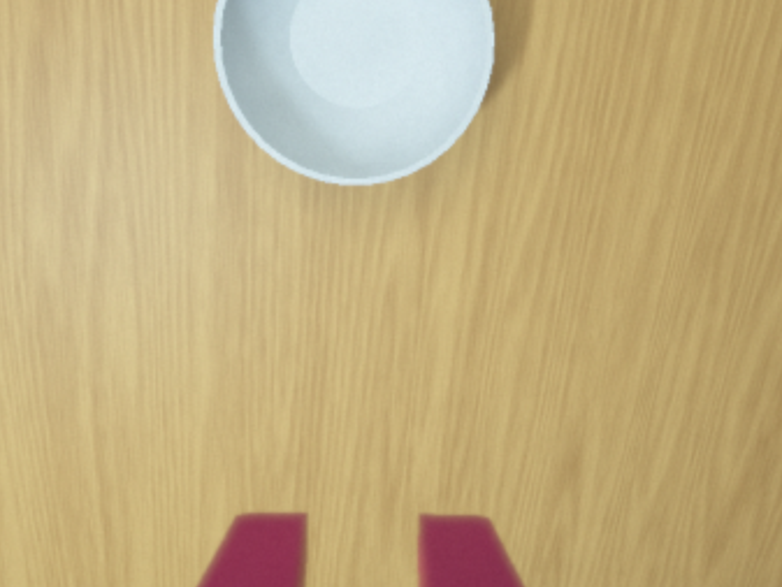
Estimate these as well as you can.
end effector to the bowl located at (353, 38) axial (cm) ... 32.1
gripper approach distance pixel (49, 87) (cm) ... 32.7
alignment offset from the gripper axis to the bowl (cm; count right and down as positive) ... [-0.8, -1.0]
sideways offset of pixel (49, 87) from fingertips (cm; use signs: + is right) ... -15.4
